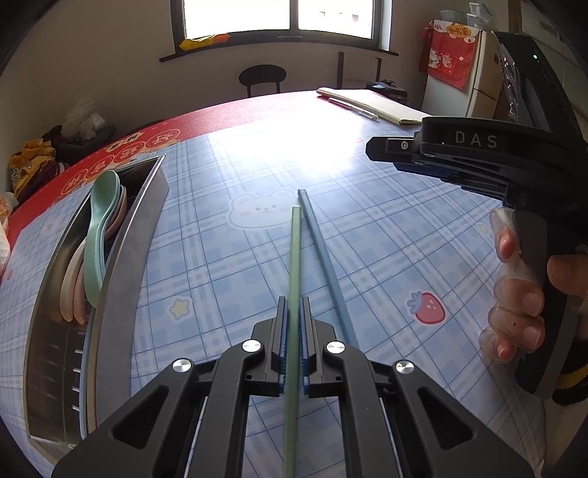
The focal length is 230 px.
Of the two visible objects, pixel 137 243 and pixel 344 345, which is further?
pixel 137 243

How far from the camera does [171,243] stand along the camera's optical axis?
0.170 m

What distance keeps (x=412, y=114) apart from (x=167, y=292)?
21.29 inches

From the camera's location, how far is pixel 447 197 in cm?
20.8

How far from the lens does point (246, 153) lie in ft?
0.867

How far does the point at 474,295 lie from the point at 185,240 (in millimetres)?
238

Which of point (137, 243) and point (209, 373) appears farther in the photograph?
point (137, 243)

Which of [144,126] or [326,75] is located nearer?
[144,126]

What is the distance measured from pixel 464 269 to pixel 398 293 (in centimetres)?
7.2

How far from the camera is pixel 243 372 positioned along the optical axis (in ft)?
0.214

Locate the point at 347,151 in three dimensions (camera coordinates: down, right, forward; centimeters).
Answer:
(-11.8, 7.0, 26.5)

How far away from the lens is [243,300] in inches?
5.42

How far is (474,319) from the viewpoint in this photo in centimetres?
11.8

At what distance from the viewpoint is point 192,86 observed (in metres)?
0.872

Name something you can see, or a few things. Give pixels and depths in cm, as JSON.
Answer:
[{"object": "blue chopstick", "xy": [323, 257], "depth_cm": 15.8}, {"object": "green chopstick", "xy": [294, 257], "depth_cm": 15.0}, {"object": "chair", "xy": [262, 77], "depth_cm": 93.1}, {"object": "long steel tray", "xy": [135, 235], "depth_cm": 14.0}]

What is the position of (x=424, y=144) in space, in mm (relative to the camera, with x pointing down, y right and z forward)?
(-46, 61, 84)

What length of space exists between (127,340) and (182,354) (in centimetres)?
4.0

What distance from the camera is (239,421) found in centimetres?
4.7
